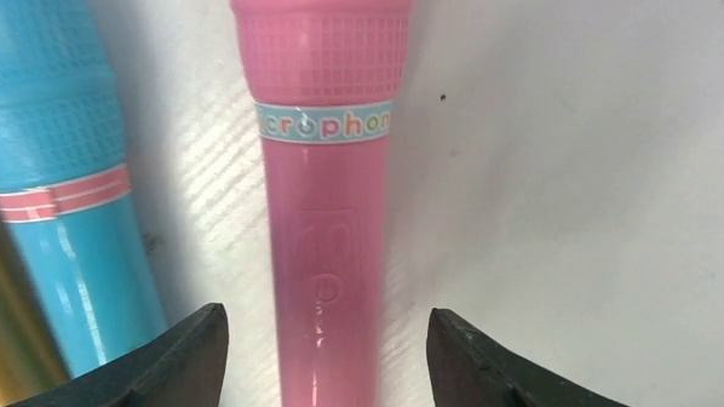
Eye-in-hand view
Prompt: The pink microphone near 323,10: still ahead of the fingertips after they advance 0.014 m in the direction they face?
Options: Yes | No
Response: Yes

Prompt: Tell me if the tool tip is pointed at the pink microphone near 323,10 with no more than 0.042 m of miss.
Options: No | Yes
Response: No

